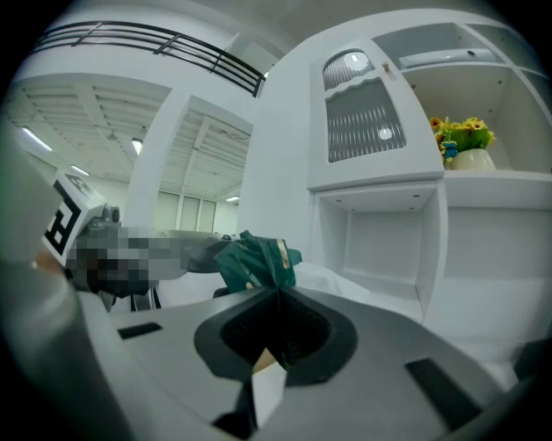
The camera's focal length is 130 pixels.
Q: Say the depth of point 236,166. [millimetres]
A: 2957 mm.
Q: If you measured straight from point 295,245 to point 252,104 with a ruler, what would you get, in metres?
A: 1.781 m.
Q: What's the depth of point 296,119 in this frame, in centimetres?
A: 84.0 cm.
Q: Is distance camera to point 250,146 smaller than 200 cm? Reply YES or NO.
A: YES.
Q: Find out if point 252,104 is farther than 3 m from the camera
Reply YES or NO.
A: NO.
